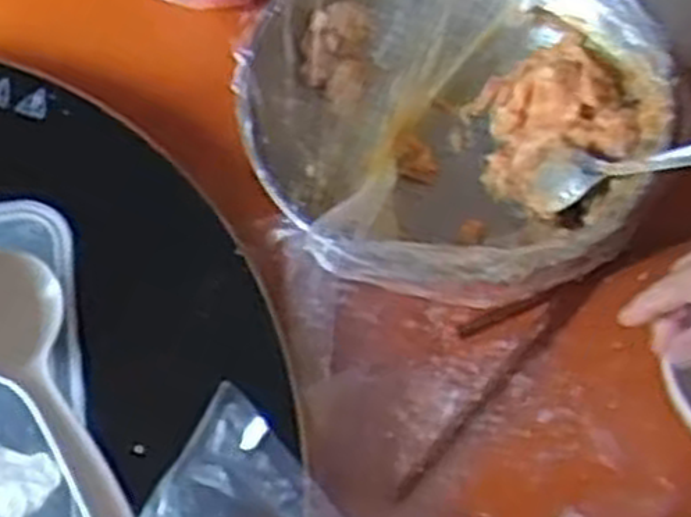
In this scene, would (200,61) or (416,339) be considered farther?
(200,61)

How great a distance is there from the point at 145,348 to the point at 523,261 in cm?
23.7

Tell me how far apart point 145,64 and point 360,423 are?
29.0 centimetres

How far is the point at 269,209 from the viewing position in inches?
26.05

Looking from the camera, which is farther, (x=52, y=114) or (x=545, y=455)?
(x=52, y=114)

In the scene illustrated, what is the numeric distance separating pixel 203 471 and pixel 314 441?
0.073 m

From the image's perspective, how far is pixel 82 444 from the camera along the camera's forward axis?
57.3 centimetres

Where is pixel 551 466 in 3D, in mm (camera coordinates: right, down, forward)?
(114, 115, 621)

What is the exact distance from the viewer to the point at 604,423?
2.058 ft

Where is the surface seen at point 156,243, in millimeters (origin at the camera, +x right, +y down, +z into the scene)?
(-116, -9, 680)

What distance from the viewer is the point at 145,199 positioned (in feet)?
2.242

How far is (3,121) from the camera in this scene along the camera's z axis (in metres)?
0.698

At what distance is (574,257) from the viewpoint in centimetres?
61.7

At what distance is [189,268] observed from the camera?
0.672 meters

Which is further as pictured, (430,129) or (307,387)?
(430,129)

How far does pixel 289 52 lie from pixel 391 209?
12.5 cm

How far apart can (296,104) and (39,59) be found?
21.0 centimetres

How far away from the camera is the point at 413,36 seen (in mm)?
697

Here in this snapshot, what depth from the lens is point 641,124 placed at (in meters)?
0.660

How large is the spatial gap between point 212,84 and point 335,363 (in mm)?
216

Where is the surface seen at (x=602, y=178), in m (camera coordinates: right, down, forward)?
(0.152, -0.047, 0.648)
